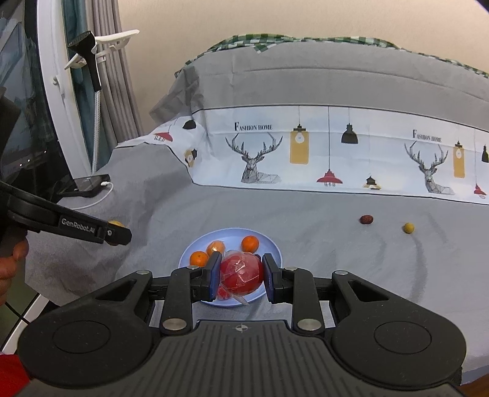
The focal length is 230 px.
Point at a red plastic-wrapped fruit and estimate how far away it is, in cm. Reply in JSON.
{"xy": [241, 270], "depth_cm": 12.2}
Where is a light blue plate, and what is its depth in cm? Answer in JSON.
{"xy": [231, 236], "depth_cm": 50.4}
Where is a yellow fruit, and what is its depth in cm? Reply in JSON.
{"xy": [408, 228], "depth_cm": 44.2}
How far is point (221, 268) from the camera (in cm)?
12.3
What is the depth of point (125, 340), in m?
0.046
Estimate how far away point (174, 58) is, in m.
0.873
